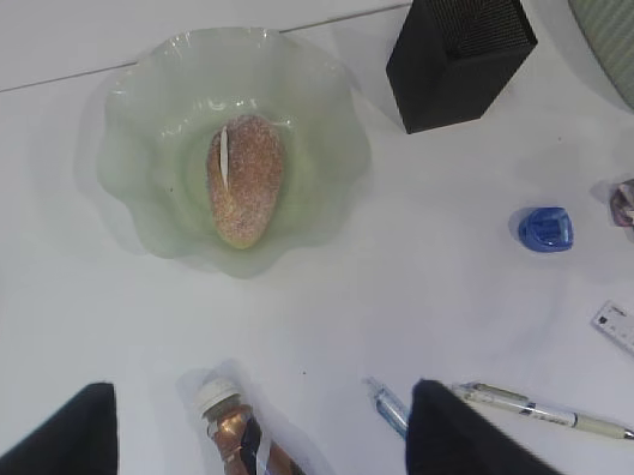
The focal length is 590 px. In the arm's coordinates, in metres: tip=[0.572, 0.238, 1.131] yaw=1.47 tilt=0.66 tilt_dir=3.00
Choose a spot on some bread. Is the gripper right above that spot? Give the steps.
Bread: at (243, 188)
Spot straight below the gripper: (241, 439)
Gap right in the picture ≈ -0.001 m
Gap up in the picture ≈ 0.186 m
Picture right, in the arm's axes = (cos(yaw), sin(yaw)) = (cos(1.47), sin(1.47)) = (0.101, 0.995)
Picture up, in the arm's axes = (-sin(yaw), cos(yaw)) = (-0.995, 0.101)
Move = gap right · picture right + gap up · picture up = -0.001 · (0.101, 0.995) + 0.186 · (-0.995, 0.101) = (-0.185, 0.018) m
Target = tip + move = (0.572, 0.238) + (-0.185, 0.018) = (0.387, 0.256) m
Distance to move = √((-0.185)² + 0.018²) = 0.186 m
Lined up (within 0.02 m)? 0.186 ≥ 0.02, so no
